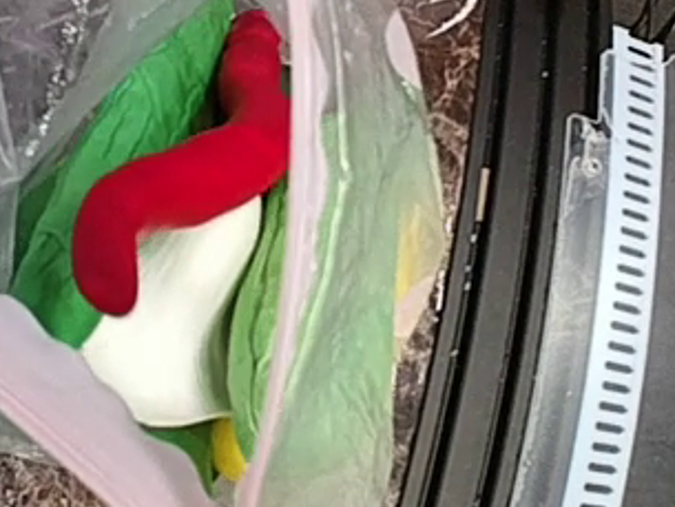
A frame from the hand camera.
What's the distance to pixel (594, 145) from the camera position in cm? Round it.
42
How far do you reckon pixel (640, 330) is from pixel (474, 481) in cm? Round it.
13
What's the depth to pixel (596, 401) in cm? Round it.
39
